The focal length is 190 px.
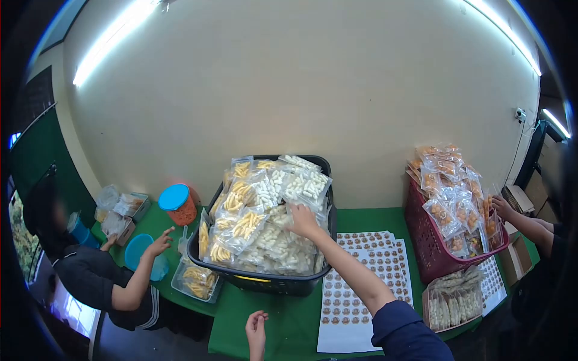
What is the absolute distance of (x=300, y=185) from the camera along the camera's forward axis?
65.0 centimetres

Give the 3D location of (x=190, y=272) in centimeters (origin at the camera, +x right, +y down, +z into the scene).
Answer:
(-44.4, 38.9, 64.9)

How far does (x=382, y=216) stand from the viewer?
3.016ft

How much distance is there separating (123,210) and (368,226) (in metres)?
1.692

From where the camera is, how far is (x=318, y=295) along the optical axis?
637 millimetres

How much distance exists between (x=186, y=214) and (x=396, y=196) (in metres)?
1.206

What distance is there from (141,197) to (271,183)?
4.198ft

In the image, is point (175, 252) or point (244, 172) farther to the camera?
point (175, 252)

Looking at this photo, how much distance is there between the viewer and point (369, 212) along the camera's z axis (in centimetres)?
95.8

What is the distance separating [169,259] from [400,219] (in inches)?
51.08

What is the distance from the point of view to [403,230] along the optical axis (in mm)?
824

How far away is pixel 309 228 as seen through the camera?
459 mm

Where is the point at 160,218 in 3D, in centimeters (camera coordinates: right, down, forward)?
(-113.1, 30.4, 127.7)

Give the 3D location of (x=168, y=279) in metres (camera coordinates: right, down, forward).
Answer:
(-0.625, 0.485, 0.679)

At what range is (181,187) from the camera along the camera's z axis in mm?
941

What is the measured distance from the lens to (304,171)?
2.332 feet

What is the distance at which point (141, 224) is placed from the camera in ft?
3.326

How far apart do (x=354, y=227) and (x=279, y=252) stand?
53.0cm

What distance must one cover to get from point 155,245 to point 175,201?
1.139 ft
